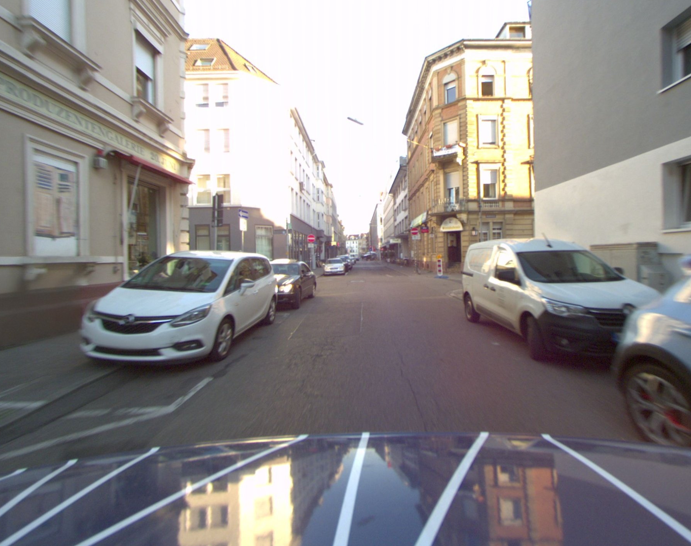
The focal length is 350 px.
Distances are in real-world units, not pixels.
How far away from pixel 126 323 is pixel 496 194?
24932 mm

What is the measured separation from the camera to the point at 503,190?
2439cm

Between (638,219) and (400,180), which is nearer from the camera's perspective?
(638,219)

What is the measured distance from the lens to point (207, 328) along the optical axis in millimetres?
5073

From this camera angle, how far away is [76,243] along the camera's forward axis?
7.68m

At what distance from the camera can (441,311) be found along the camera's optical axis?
32.6ft

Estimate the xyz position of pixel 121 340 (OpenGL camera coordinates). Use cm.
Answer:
(-287, -87, -476)

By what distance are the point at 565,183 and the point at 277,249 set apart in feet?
69.7

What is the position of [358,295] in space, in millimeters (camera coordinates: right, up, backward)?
(571, -883, -14083)

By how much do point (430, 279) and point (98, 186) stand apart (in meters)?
18.3

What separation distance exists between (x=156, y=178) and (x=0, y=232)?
482 cm

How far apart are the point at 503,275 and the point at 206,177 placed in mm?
24367

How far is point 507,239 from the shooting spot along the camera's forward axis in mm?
24482

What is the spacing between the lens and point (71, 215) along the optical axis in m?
7.59

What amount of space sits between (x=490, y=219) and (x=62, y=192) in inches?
933

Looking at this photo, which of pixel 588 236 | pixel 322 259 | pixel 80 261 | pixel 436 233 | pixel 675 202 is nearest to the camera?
pixel 675 202

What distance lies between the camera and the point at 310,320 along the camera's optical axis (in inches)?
362

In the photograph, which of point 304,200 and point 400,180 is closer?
point 304,200

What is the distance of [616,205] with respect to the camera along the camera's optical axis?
7.57 m

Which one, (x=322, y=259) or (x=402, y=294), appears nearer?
(x=402, y=294)

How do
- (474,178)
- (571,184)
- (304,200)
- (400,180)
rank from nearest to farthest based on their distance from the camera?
(571,184)
(474,178)
(304,200)
(400,180)

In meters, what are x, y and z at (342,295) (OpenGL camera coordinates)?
(-0.06, -0.91, -14.36)

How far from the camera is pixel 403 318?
8899 millimetres
